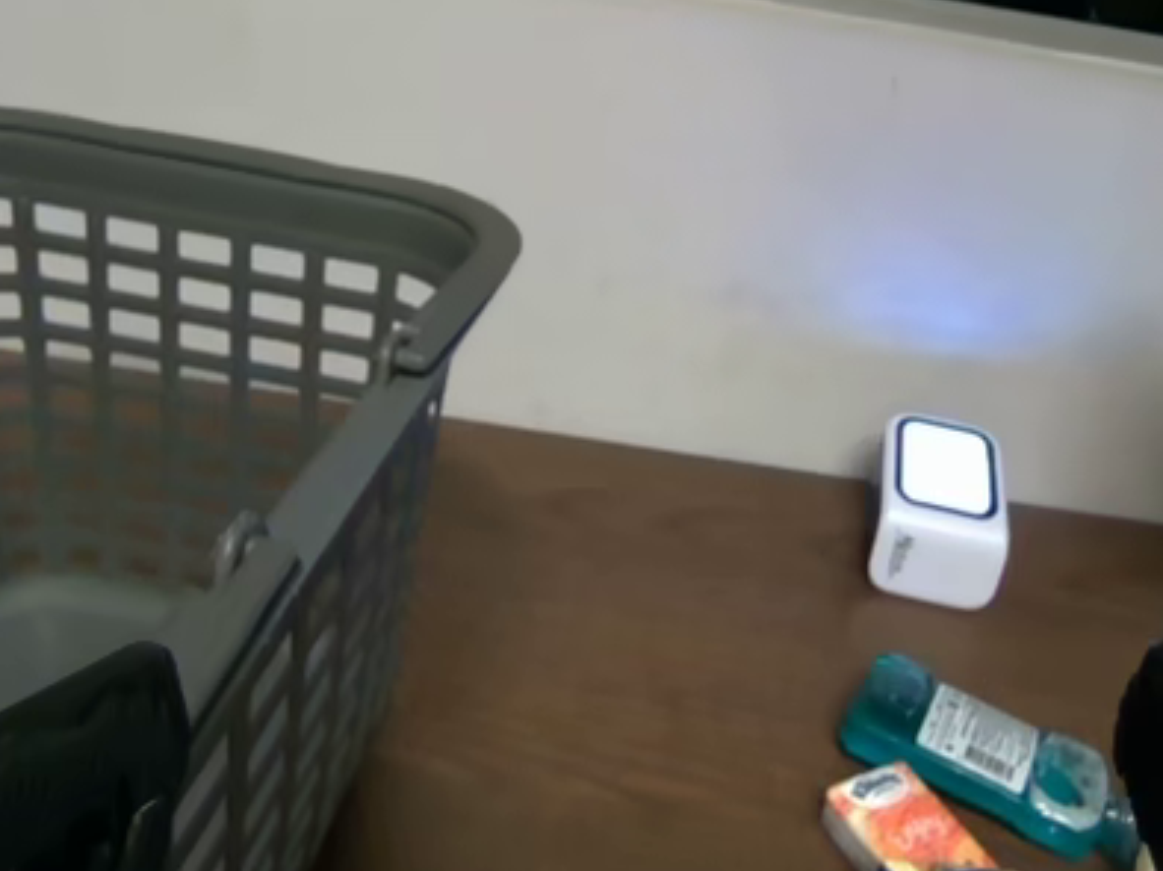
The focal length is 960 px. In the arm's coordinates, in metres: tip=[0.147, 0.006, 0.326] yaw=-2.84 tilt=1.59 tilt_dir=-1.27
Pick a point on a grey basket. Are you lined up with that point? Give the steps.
Grey basket: at (75, 341)
Going straight down, the gripper lands: below the picture
Gap right in the picture ≈ -0.240 m
Gap up in the picture ≈ 0.341 m
Picture right, in the arm's axes = (cos(yaw), sin(yaw)) = (cos(-2.84), sin(-2.84)) = (-0.955, -0.297)
Picture up, in the arm's axes = (-sin(yaw), cos(yaw)) = (0.297, -0.955)
Move = gap right · picture right + gap up · picture up = -0.240 · (-0.955, -0.297) + 0.341 · (0.297, -0.955) = (0.330, -0.254) m
New position = tip + move = (0.147, 0.006) + (0.330, -0.254) = (0.477, -0.248) m
Length of the move = √(0.330² + (-0.254)²) = 0.416 m
Lined up (within 0.02 m)? 0.416 ≥ 0.02, so no
